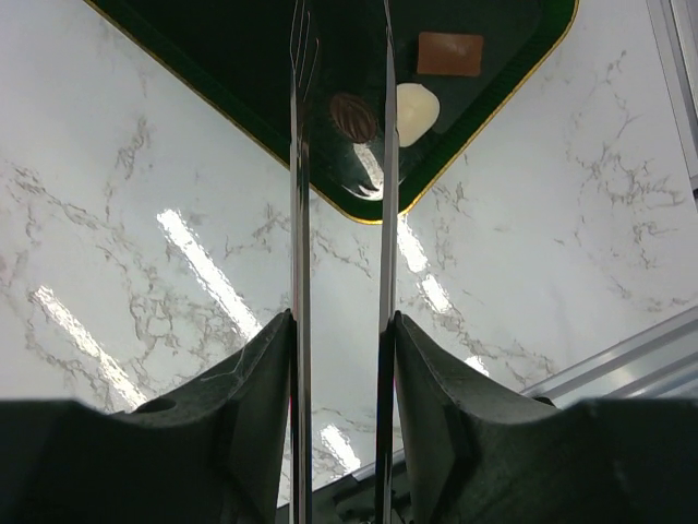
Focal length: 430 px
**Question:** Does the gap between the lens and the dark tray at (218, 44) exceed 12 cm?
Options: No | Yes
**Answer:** Yes

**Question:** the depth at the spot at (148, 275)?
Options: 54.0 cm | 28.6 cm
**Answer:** 28.6 cm

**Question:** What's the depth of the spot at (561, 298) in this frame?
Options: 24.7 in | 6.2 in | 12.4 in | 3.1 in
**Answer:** 12.4 in

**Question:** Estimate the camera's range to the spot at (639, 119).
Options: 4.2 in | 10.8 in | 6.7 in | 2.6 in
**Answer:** 10.8 in

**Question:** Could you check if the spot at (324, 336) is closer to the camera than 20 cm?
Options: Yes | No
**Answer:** No

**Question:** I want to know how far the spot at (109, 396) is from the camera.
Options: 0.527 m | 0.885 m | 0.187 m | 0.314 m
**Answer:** 0.314 m

